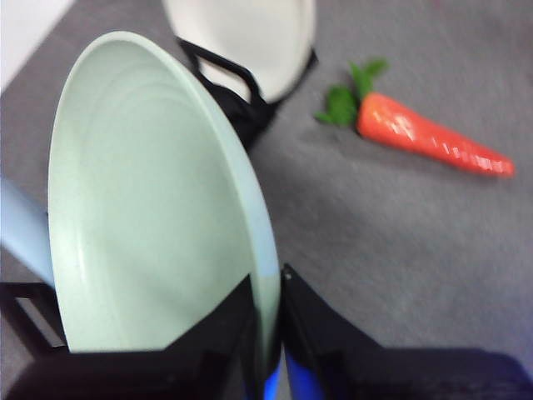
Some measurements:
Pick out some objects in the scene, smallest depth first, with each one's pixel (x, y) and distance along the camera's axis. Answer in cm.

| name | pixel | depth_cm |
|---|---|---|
| orange toy carrot | [381, 118] | 35.7 |
| white plate | [272, 39] | 38.0 |

